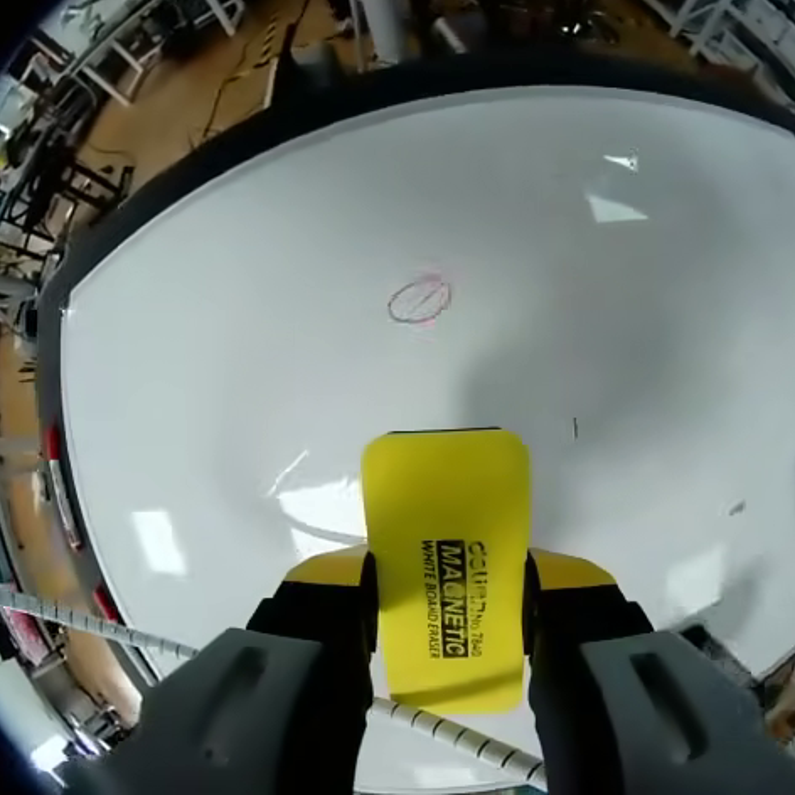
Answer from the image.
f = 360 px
**Which is further into the scene, the red circle or the yellow eraser? Answer in a sentence.**
That's the red circle.

**Does the width of the red circle exceed 81 millimetres?**
no

